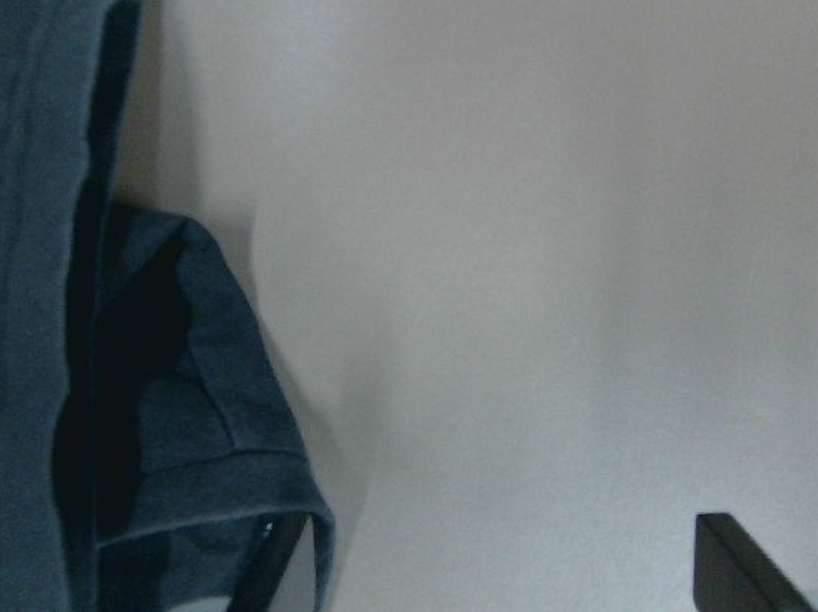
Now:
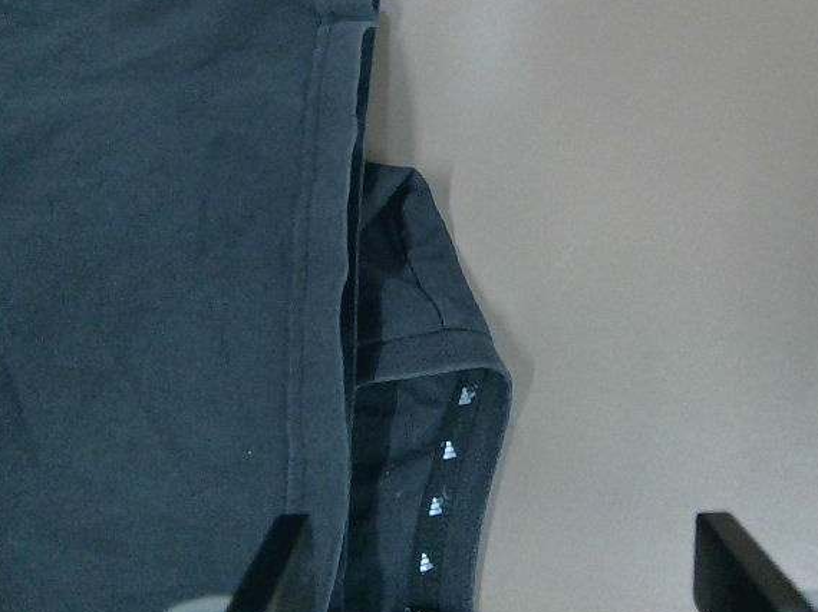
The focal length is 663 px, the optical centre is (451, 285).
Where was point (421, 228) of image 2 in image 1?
[206, 298]
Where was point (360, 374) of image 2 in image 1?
[105, 528]
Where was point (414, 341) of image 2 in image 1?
[189, 473]
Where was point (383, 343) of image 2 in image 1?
[144, 476]
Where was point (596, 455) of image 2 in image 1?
[449, 595]
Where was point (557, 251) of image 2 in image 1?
[399, 323]
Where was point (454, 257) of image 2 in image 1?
[255, 337]
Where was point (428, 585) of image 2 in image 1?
out of view
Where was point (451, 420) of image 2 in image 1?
[250, 573]
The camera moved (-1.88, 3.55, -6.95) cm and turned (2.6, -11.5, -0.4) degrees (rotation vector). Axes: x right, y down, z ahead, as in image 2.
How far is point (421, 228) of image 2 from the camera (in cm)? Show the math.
Match in image 1: (206, 298)
Lens distortion: small
With the camera's turn undone = (206, 298) rotated by (-2.6, 11.5, 0.4) degrees = (348, 326)
Parallax in y = 326 - 228 = 98 px
Pixels from centre = 326 - 285 = 41 px
Depth = (focal length · move down - pixels from centre · move ahead) / parallax = (663 · 3.55 - 41 · (-6.95)) / 98 = (2353.65 - (-284.95)) / 98 = 2638.6 / 98 = 26.9 cm
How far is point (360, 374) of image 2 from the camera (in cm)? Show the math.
Match in image 1: (105, 528)
Lens distortion: small
With the camera's turn undone = (105, 528) rotated by (-2.6, 11.5, 0.4) degrees = (254, 540)
Parallax in y = 540 - 374 = 166 px
Pixels from centre = 540 - 285 = 255 px
Depth = (focal length · move down - pixels from centre · move ahead) / parallax = (663 · 3.55 - 255 · (-6.95)) / 166 = (2353.65 - (-1772.25)) / 166 = 4125.9 / 166 = 24.9 cm
